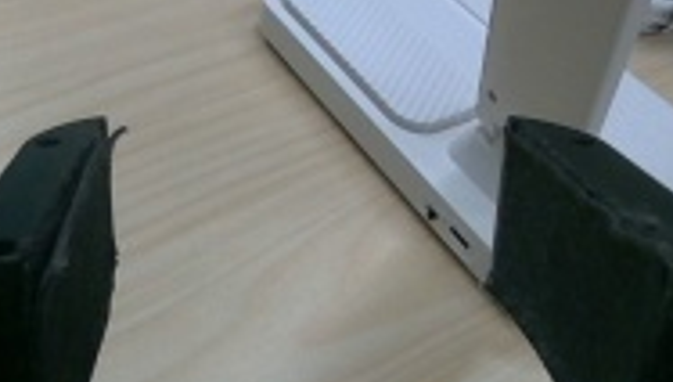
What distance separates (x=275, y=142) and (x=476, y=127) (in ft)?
0.227

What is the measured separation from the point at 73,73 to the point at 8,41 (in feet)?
0.103

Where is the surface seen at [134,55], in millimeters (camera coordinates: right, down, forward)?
(-78, -52, 294)

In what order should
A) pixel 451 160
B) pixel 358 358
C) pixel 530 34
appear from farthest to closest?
pixel 451 160
pixel 358 358
pixel 530 34

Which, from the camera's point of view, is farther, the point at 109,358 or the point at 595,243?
the point at 109,358

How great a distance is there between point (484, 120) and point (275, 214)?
72 mm

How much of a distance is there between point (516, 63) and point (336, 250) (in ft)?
0.268

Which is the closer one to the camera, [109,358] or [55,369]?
[55,369]

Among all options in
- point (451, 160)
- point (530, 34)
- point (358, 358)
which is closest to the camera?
point (530, 34)

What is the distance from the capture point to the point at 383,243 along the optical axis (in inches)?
10.19

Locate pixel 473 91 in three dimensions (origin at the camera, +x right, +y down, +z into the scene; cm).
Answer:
(4.9, -3.7, 29.1)

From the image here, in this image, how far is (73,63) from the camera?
28.4cm

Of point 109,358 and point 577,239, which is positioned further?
point 109,358

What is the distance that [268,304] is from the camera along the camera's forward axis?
234mm

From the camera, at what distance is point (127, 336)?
0.710ft

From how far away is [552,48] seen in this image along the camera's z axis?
7.79 inches

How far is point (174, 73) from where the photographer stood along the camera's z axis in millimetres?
291

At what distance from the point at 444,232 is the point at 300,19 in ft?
0.322

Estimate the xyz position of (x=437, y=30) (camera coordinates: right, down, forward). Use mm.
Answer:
(40, -64, 314)

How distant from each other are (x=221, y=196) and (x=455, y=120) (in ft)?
0.279

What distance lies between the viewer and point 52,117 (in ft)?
0.867

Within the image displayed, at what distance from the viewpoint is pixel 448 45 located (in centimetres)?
31.0

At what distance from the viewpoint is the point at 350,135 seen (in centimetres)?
28.8
